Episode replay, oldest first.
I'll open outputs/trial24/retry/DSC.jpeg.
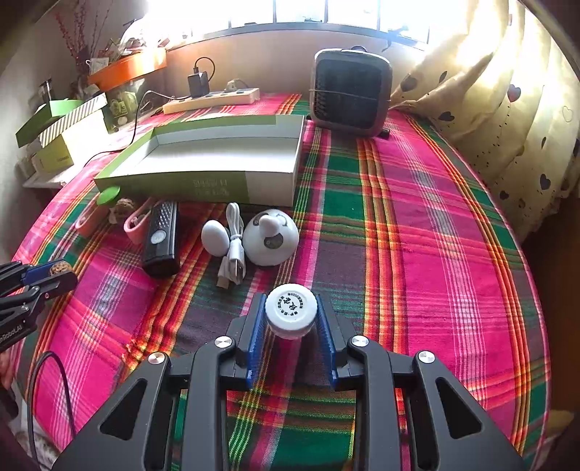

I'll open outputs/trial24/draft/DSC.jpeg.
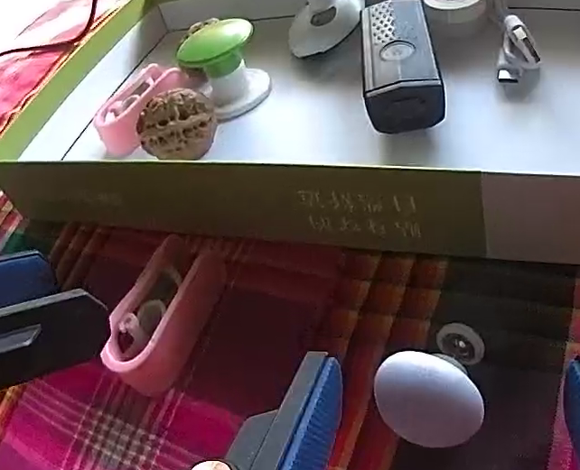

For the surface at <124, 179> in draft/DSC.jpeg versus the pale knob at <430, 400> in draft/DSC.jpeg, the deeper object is the surface at <124, 179> in draft/DSC.jpeg.
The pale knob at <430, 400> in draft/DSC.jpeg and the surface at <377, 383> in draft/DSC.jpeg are 1.3 cm apart.
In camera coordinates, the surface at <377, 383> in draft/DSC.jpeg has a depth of 11.8 cm.
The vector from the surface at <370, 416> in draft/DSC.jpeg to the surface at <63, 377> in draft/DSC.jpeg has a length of 10.7 cm.
